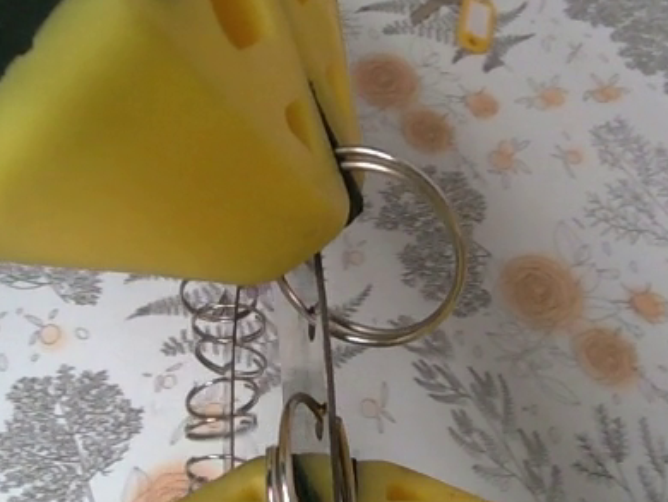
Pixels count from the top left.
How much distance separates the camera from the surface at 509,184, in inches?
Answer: 14.1 inches
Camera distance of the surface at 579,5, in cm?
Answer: 43.1 centimeters
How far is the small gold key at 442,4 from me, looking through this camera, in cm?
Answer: 41.7 centimeters
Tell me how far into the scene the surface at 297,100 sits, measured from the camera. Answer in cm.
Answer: 6.3 centimeters
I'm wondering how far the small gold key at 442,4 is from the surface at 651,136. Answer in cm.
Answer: 14.8 centimeters
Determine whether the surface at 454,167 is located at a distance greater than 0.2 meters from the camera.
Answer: yes
